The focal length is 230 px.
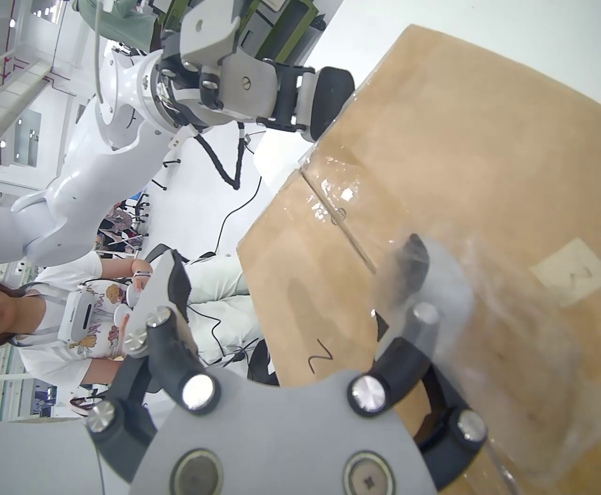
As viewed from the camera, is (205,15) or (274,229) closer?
(205,15)

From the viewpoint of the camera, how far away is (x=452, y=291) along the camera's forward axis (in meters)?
0.071

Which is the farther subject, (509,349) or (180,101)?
(180,101)

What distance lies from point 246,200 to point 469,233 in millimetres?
1714

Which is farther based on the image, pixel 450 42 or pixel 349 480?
pixel 450 42

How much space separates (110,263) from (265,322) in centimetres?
89.8

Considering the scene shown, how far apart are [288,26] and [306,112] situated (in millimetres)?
1781

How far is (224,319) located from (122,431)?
744 mm

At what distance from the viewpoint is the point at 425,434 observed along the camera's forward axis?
0.062 m

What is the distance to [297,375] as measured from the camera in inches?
5.97

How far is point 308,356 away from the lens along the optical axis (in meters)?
0.151

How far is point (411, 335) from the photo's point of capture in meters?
0.064

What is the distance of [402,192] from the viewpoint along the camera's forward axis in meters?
0.120

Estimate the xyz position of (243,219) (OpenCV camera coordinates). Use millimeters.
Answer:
(-374, -169, 1719)

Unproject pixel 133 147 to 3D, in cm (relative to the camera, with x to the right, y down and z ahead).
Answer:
(-17.5, -10.4, 24.0)

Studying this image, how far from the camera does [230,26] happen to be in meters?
0.082

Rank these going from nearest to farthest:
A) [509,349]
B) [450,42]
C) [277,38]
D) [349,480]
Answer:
[349,480] → [509,349] → [450,42] → [277,38]

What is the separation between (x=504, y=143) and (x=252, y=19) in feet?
6.439

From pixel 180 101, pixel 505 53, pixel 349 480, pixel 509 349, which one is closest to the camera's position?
pixel 349 480

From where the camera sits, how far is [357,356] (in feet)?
0.434

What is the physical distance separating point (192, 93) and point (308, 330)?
7.05 inches

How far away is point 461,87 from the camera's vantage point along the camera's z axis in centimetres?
10.3

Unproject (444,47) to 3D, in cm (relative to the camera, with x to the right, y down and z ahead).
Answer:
(8.4, -10.7, 11.0)
